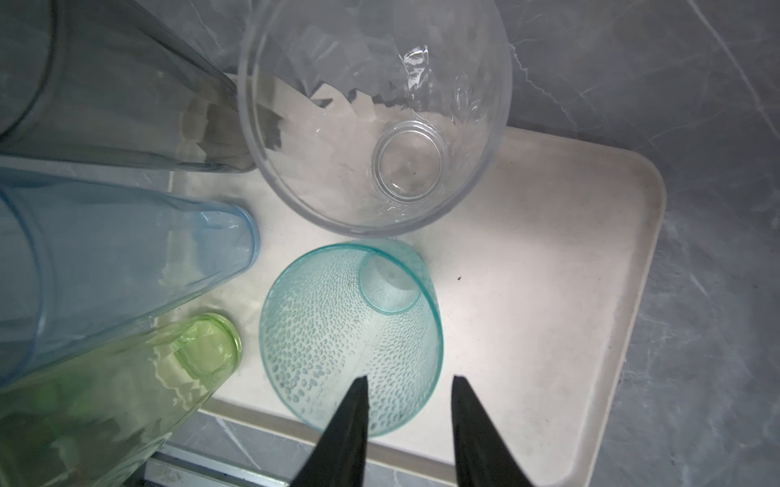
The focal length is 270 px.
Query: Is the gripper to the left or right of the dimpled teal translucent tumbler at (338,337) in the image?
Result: right
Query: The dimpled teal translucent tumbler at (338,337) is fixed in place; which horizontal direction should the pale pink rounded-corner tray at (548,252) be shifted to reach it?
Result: left
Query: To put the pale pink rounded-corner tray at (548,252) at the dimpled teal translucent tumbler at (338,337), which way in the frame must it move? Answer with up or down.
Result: down
